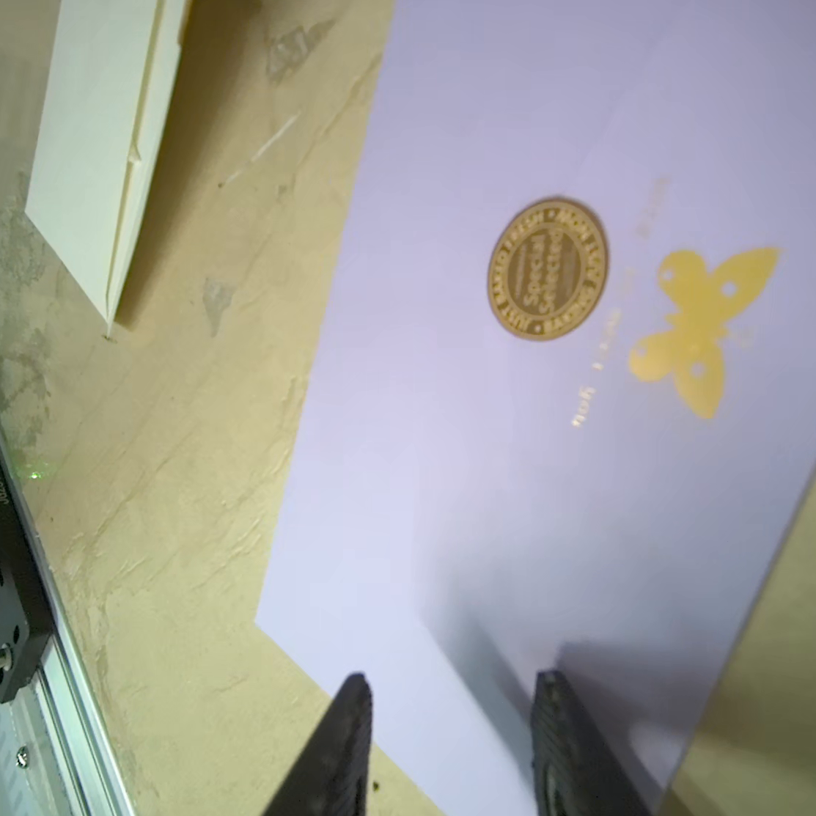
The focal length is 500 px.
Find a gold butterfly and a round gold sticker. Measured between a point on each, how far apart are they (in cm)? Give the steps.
Gold butterfly: pixel (702, 332), depth: about 8.2 cm
Round gold sticker: pixel (549, 269), depth: about 9.7 cm
Difference across the image: about 2.7 cm
Depth difference = 9.7 - 8.2 = 1.5 cm
Total distance = sqrt(difference across the image^2 + depth difference^2) = sqrt(2.7^2 + 1.5^2) = 3.1 cm
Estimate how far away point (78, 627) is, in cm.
22.5
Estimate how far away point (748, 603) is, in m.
0.08
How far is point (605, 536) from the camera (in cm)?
9.2
